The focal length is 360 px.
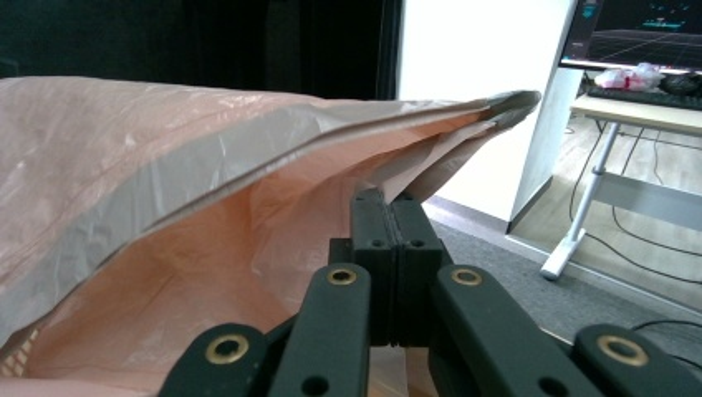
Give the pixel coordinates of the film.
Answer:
[166,166]

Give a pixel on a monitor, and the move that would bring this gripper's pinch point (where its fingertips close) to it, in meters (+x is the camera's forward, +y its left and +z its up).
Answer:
[636,32], offset (1.212, -1.052, 0.620)

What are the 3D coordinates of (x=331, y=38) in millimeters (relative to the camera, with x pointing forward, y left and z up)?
(1469, 74, 650)

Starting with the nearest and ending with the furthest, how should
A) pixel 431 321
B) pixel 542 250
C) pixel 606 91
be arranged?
pixel 431 321 → pixel 606 91 → pixel 542 250

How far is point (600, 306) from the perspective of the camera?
139.2 centimetres

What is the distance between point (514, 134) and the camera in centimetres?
162.9

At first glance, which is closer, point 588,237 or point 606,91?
point 606,91

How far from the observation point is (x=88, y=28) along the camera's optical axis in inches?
40.18

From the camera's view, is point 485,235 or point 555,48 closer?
point 555,48

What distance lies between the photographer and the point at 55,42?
0.984m

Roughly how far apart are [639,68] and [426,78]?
32.77 inches

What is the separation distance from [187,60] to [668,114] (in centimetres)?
163.1

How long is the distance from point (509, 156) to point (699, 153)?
2.361 metres

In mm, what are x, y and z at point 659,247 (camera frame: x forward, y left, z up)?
(1758, -1524, -244)

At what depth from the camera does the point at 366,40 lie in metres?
1.398

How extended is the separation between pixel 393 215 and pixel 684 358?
1.643 metres

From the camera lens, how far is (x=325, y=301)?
0.207 feet

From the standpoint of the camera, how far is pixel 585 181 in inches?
94.40

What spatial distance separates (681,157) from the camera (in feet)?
8.986
